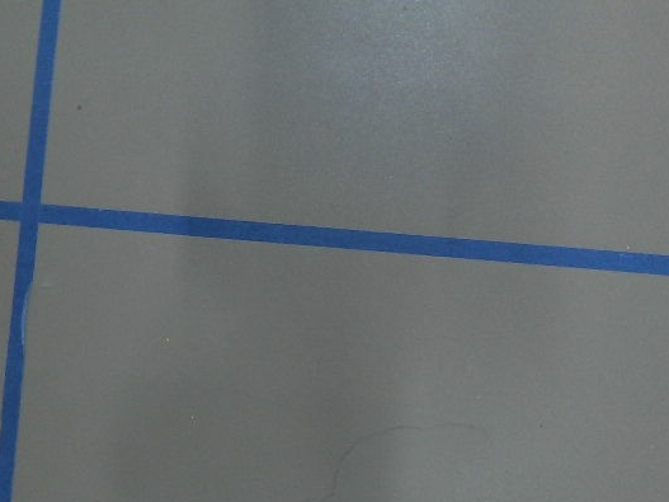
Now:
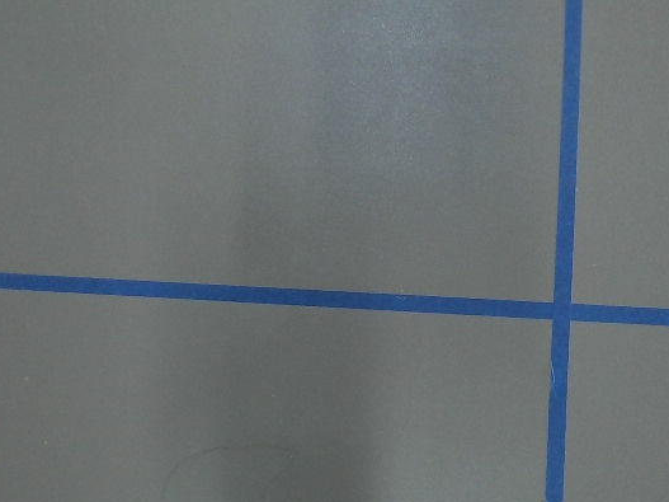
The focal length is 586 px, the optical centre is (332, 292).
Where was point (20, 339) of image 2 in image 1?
[158, 293]
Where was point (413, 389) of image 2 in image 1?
[636, 365]
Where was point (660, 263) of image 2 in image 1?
out of view
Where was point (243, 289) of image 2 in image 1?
[433, 240]
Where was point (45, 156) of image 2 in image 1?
[187, 70]
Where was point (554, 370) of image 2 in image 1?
out of view
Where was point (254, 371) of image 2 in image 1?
[445, 339]
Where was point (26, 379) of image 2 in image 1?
[165, 341]
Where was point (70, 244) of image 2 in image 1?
[220, 179]
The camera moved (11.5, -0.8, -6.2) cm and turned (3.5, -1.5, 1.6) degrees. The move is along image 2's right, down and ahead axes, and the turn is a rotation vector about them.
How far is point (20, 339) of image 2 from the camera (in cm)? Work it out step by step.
In image 1: (158, 293)
Lens distortion: small
Corrected for the turn = (158, 293) rotated by (-3.5, 1.5, -1.6) degrees = (175, 333)
Disparity in x = 175 − 20 = 155 px
Pixels from centre = 175 − 332 = -157 px
Depth = (focal length × move right − pixels from centre × move ahead) ÷ disparity = (586 × 11.5 − (-157) × (-6.2)) ÷ 155 = (6739 − 973.4) ÷ 155 = 5765.6 ÷ 155 = 37.2 cm
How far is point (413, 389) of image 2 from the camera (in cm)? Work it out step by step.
In image 1: (636, 365)
Lens distortion: small
Corrected for the turn = (636, 365) rotated by (-3.5, 1.5, -1.6) degrees = (661, 394)
Disparity in x = 661 − 413 = 248 px
Pixels from centre = 661 − 332 = 329 px
Depth = (focal length × move right − pixels from centre × move ahead) ÷ disparity = (586 × 11.5 − 329 × (-6.2)) ÷ 248 = (6739 − (-2039.8)) ÷ 248 = 8778.8 ÷ 248 = 35.4 cm
